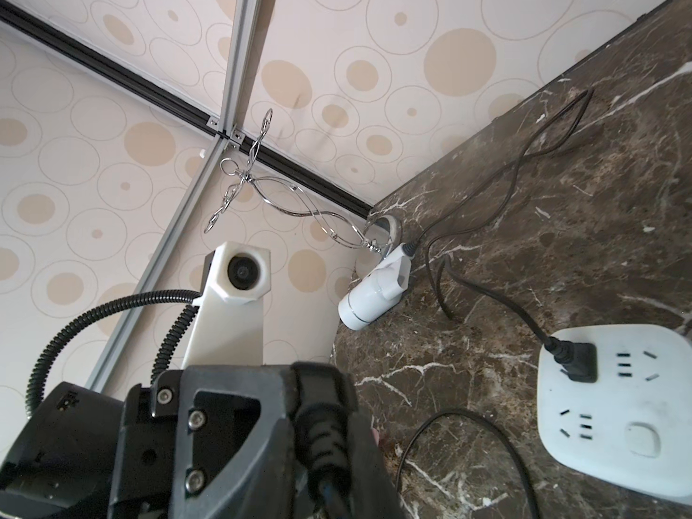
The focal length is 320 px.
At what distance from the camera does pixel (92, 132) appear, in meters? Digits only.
0.662
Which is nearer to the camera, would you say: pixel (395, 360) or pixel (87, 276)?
pixel (395, 360)
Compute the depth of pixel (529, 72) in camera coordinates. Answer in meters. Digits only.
0.481
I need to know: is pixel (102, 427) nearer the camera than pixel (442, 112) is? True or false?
True.
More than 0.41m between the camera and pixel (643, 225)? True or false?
False.
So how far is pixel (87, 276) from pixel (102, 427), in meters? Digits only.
0.581
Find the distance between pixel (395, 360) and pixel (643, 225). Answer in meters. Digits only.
0.334
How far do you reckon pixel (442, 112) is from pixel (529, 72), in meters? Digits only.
0.138
